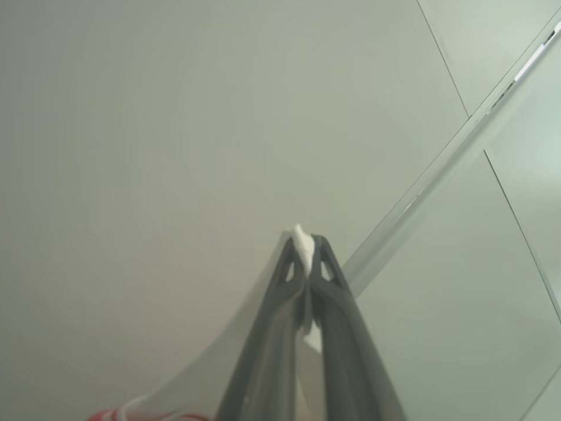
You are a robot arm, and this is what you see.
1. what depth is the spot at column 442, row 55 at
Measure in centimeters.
Roughly 45.7 centimeters from the viewpoint.
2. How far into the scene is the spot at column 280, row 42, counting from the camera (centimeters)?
Roughly 36.7 centimeters from the viewpoint.
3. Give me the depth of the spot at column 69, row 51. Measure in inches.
Somewhere near 11.9 inches.
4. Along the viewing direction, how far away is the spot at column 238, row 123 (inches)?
14.7 inches.
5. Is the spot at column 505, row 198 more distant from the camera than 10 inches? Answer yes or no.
Yes.
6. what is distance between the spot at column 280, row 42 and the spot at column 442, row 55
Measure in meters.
Looks like 0.289 meters.
